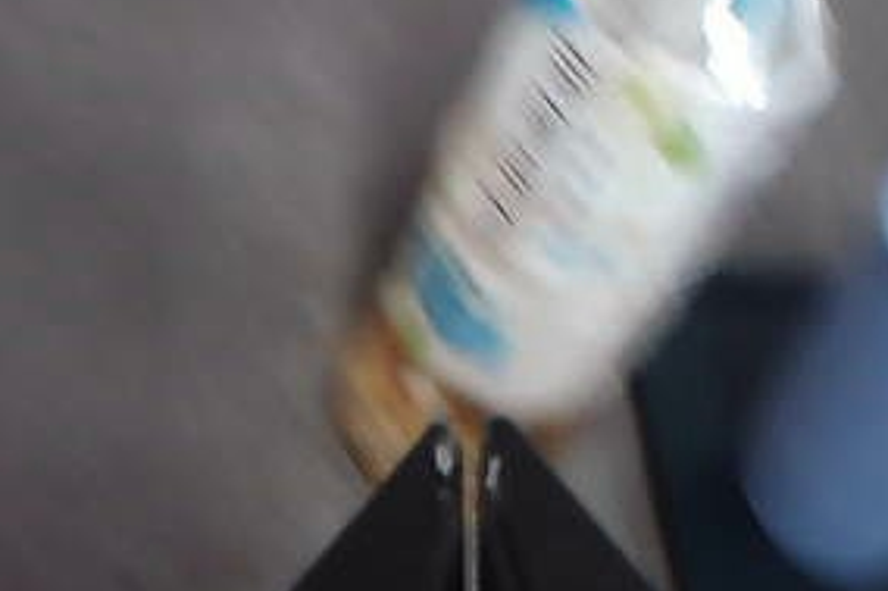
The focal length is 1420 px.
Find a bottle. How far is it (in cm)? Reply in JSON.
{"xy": [658, 64], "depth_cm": 27.0}
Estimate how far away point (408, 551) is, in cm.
9.7
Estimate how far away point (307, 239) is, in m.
0.432
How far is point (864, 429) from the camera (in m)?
0.360
